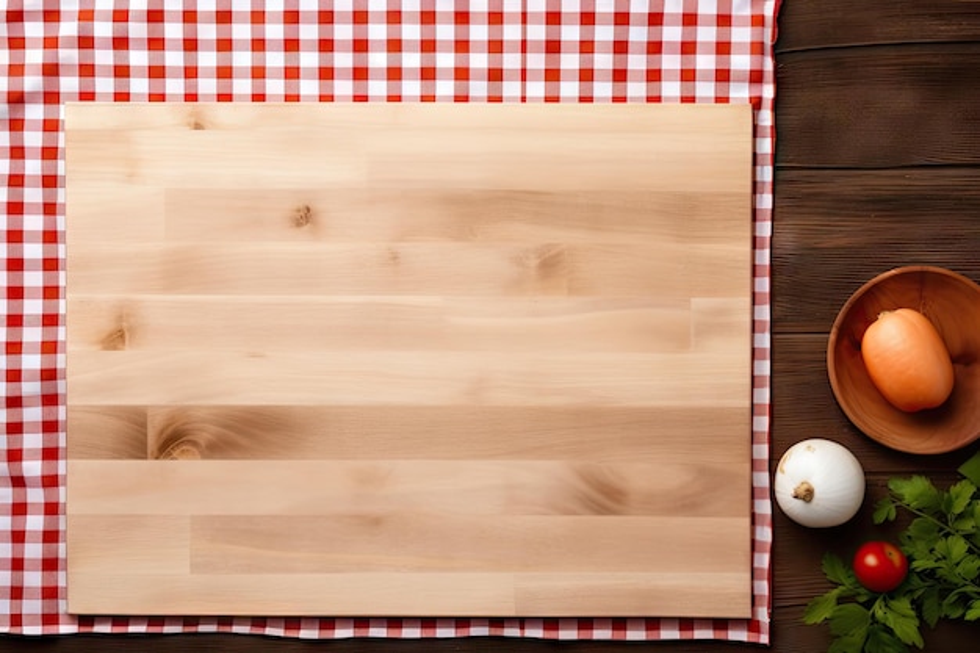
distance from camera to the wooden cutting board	0.943 metres
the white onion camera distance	0.929 metres
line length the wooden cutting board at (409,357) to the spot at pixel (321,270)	0.085 metres
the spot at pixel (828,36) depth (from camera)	0.958 metres
